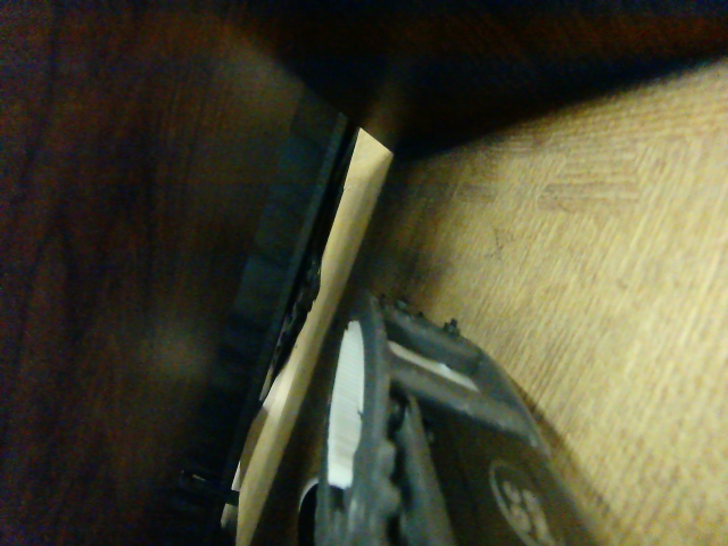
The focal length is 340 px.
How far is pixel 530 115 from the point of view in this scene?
12.0 cm

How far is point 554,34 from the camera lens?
89 millimetres

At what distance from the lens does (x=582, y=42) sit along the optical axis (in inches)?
3.39

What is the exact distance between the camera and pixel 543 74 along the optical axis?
0.104 metres

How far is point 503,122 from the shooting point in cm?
13.4

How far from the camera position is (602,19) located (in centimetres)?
7.8
